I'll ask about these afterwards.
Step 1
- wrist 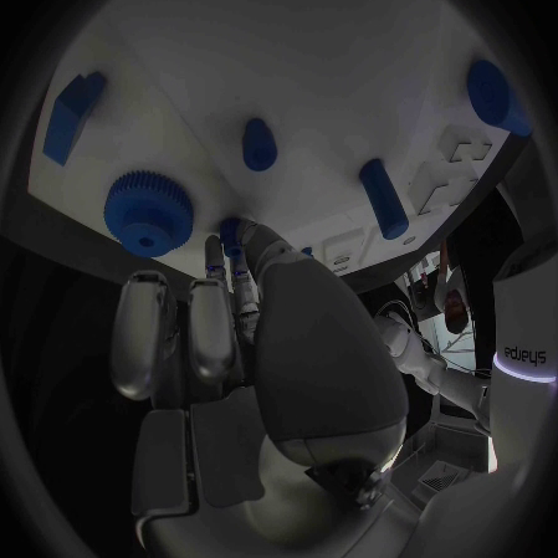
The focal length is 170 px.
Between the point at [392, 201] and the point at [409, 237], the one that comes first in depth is the point at [392, 201].
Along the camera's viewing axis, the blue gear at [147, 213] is 7.3 centimetres out.
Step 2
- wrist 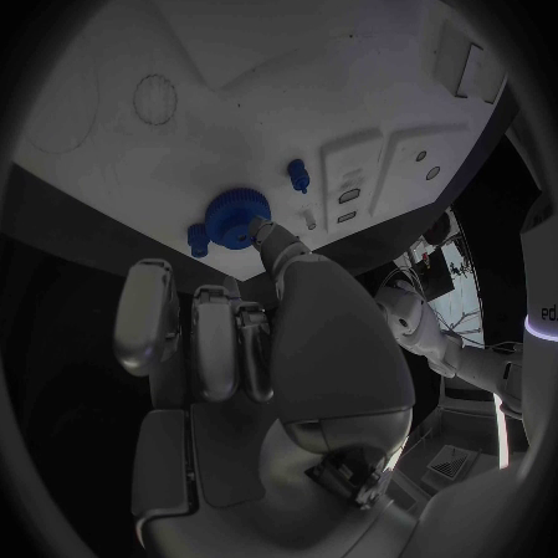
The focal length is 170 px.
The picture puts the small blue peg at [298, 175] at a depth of 11.2 centimetres.
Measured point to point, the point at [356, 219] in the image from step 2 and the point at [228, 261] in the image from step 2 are 17.3 centimetres apart.
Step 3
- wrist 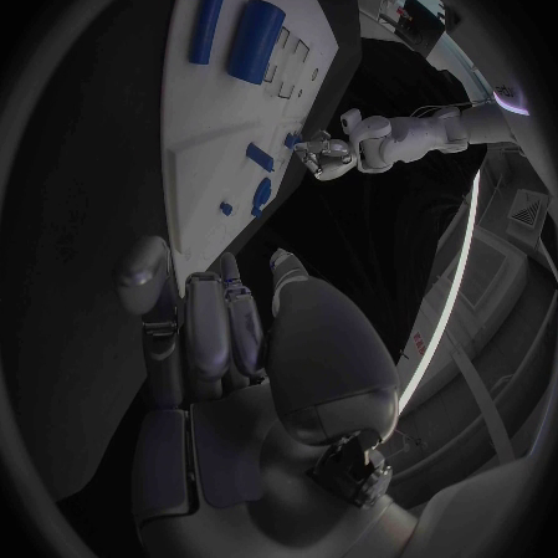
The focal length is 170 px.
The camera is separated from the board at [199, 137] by 12.5 centimetres.
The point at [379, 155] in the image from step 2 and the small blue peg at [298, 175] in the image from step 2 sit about 7.5 centimetres from each other.
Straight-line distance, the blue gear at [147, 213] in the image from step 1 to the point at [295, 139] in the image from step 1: 8.4 centimetres.
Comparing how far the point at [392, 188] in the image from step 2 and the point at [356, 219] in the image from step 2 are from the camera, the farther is the point at [356, 219] in the image from step 2.
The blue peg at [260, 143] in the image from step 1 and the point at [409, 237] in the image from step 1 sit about 25.9 centimetres from each other.
